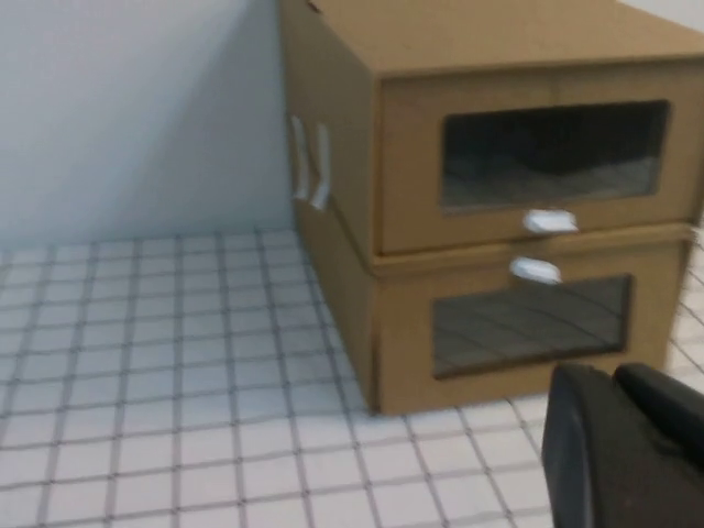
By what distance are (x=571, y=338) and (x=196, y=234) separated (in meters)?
0.474

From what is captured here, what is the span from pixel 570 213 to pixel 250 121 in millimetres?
427

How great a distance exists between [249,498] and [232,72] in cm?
48.1

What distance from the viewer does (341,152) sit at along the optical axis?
0.545 metres

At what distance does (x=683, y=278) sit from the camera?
56.7 centimetres

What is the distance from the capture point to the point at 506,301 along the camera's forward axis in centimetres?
54.5

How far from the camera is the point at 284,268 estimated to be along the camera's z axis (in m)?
0.763

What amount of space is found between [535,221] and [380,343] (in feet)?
0.500

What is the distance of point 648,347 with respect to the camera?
59.7cm

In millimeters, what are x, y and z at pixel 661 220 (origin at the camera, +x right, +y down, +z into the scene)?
(244, -40, 536)

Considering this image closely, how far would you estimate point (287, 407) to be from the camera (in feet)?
1.895

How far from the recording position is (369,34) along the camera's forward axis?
0.509m

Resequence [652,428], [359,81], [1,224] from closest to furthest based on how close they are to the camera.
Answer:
[652,428]
[359,81]
[1,224]

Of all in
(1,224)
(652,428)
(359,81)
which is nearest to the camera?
(652,428)

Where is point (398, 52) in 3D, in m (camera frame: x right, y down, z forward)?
(0.031, -0.152, 0.467)

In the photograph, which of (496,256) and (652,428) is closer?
(652,428)

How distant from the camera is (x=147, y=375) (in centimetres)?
61.6

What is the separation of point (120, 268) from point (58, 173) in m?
0.137

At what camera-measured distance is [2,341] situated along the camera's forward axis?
2.171 ft

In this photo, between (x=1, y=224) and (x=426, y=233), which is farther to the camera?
(x=1, y=224)

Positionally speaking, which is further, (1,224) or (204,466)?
(1,224)

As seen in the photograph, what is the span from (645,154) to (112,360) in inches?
19.47

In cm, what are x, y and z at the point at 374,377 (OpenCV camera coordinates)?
(1.6, 8.9, 55.1)
